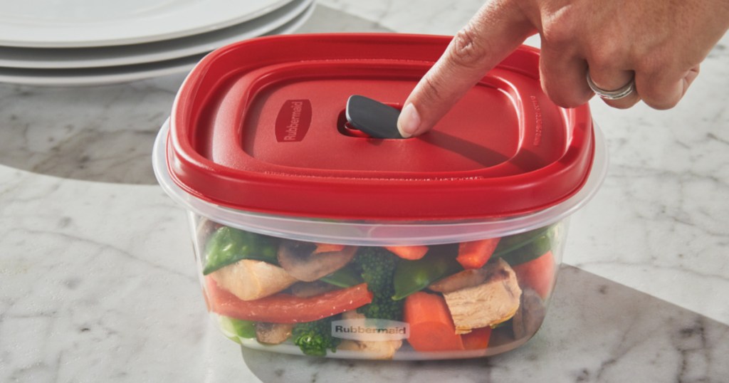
depth of the red plastic lid
I need it in mm. Answer in JSON.
Answer:
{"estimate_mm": 459}
What depth does the camera see the snap pea located at (238, 248) at in mm? Answer in JSON.
Answer:
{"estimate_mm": 475}
Can you estimate how far the red plastic lid located at (347, 174) is from the clear plastic container located at (379, 246) in mm? Answer in JSON.
Answer:
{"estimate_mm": 31}
